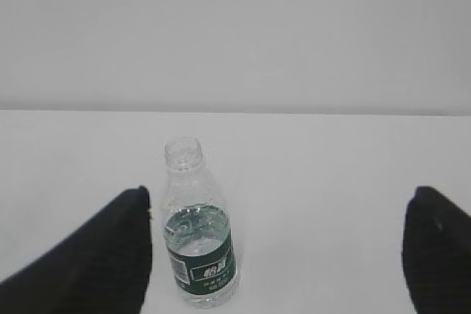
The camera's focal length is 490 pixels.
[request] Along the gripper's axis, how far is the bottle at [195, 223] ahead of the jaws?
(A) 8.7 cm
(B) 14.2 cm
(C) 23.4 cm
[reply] C
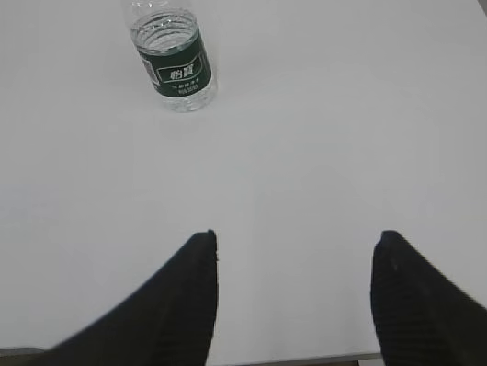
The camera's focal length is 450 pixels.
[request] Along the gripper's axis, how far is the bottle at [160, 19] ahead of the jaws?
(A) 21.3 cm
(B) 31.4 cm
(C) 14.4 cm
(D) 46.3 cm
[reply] B
